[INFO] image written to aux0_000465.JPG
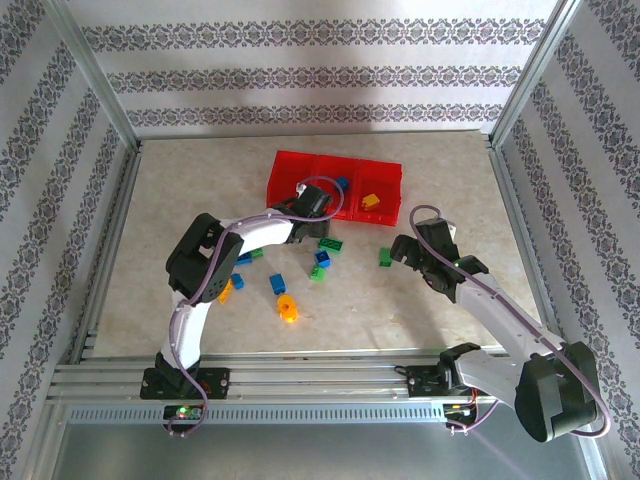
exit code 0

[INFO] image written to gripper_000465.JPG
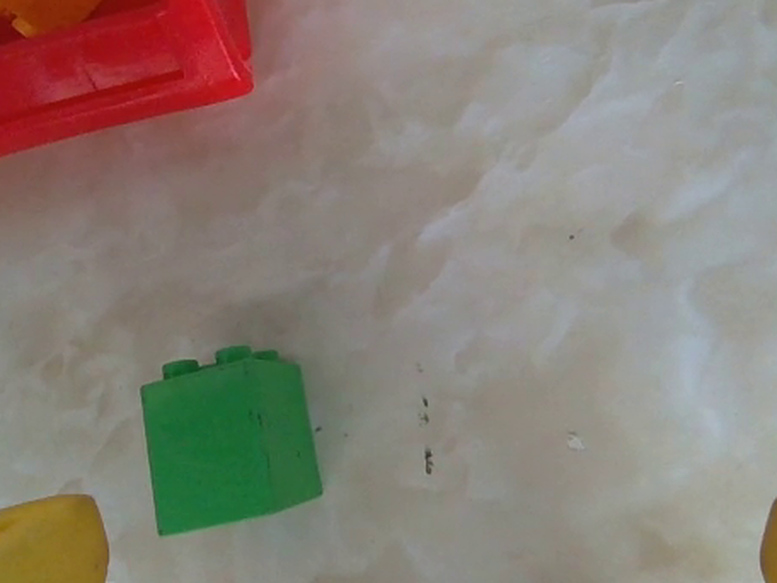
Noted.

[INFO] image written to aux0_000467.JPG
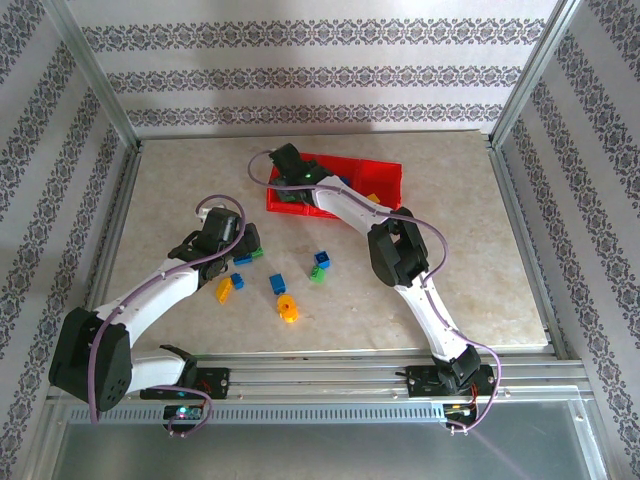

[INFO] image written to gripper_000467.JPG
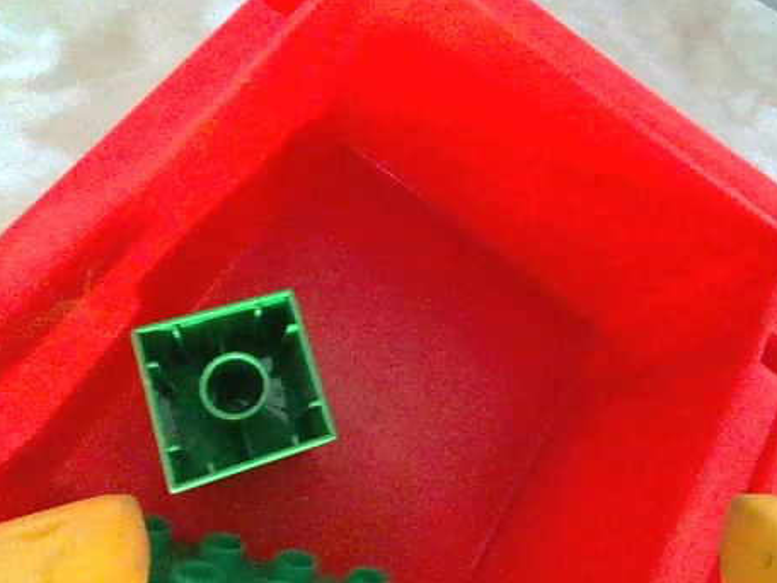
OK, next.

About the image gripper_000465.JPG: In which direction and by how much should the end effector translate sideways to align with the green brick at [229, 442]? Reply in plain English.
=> About 50mm left.
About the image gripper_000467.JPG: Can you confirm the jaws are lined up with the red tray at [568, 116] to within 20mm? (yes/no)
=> No
